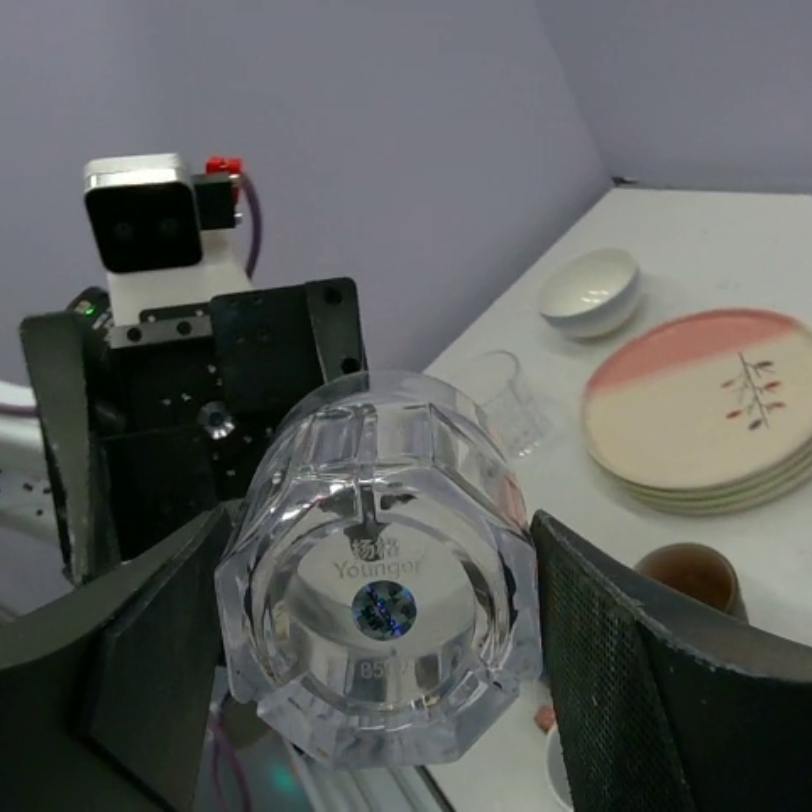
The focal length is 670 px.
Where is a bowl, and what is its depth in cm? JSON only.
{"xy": [591, 296], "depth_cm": 72.6}
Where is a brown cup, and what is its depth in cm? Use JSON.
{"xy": [696, 570], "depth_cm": 44.8}
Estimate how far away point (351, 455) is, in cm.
12.8
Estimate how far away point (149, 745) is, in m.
0.091
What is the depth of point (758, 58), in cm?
68.5
